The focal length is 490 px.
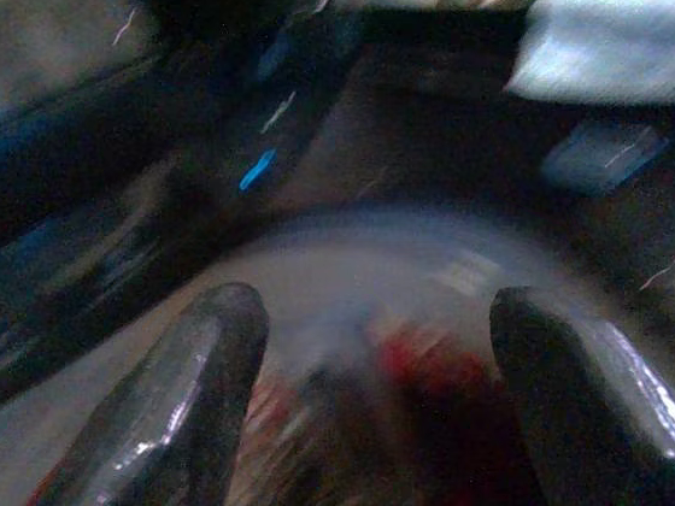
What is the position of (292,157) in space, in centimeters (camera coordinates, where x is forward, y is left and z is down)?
(33.7, 3.1, -6.6)

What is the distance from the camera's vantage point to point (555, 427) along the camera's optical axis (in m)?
0.07

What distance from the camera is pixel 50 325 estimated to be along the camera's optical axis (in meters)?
0.31

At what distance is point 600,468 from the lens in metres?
0.06

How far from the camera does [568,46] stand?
0.22 meters

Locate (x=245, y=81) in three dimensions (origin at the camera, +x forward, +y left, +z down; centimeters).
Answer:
(28.6, 5.4, -10.1)

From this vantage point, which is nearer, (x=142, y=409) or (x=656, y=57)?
(x=142, y=409)

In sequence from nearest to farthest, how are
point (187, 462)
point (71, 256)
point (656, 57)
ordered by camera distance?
point (187, 462), point (656, 57), point (71, 256)

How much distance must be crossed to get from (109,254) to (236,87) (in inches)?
5.15

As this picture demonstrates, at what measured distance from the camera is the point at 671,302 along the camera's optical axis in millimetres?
201

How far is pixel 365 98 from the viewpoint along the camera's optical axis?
322 mm

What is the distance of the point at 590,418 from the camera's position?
66 millimetres

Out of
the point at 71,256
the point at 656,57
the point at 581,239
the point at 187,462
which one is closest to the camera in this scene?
the point at 187,462

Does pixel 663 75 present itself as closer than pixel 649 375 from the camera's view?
No

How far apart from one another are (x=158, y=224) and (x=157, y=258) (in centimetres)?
2.6

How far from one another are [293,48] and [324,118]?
0.182ft

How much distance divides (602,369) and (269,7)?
26.0cm

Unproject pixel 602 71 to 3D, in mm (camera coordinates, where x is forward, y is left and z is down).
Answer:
(208, -114, -78)

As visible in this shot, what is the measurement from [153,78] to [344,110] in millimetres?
125

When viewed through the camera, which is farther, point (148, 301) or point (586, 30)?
point (148, 301)

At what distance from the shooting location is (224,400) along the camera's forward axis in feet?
0.23

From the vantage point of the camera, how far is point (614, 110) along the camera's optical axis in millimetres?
212

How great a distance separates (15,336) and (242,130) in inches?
7.49
